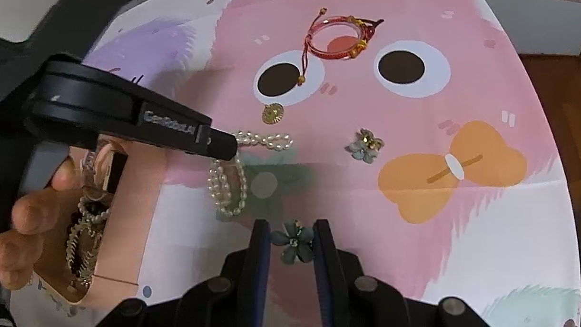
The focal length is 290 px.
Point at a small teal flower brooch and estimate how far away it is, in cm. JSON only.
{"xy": [364, 147], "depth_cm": 20.8}
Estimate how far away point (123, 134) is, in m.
0.09
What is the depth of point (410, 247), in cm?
16.6
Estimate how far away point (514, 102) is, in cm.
18.4
